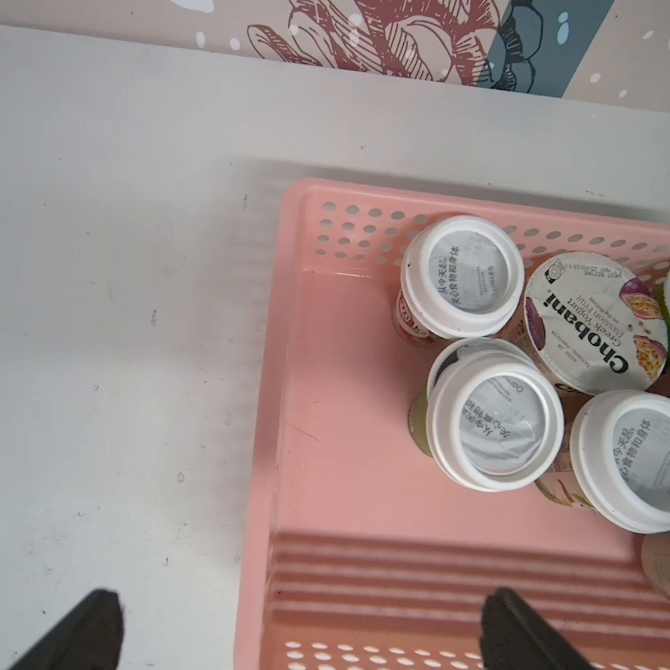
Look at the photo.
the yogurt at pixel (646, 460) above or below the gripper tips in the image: above
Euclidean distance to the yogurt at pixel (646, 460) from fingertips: 22.8 cm
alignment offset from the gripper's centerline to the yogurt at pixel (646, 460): right 18.6 cm, down 5.7 cm
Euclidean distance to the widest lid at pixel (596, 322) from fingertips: 26.9 cm
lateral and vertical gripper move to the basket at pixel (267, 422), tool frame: left 1.8 cm, down 2.9 cm
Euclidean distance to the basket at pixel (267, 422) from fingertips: 11.8 cm
